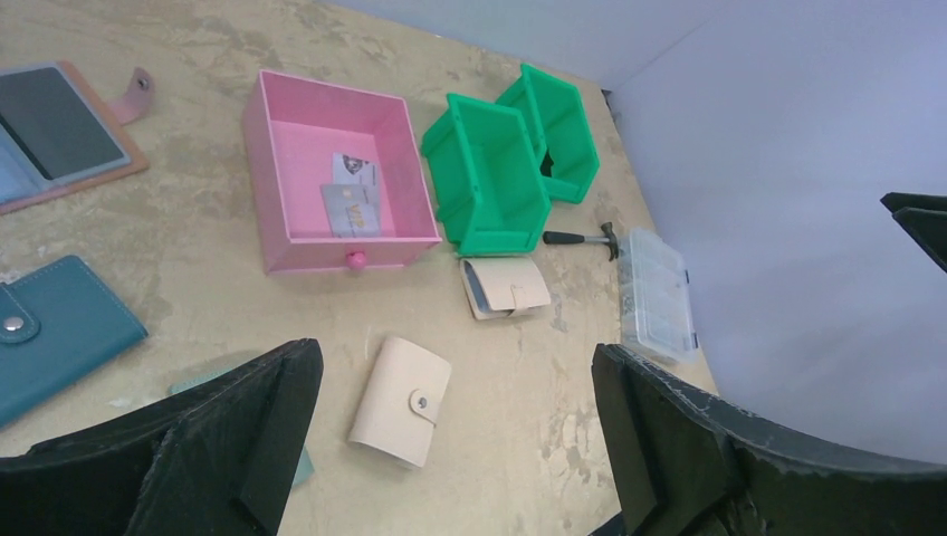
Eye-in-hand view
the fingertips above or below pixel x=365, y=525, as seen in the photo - above
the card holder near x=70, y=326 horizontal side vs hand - left
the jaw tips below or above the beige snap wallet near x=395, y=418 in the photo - above
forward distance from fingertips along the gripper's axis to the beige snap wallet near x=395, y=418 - 10.9 cm
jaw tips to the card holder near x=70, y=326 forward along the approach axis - 10.4 cm
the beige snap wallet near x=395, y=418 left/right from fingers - 6.8 cm to the left
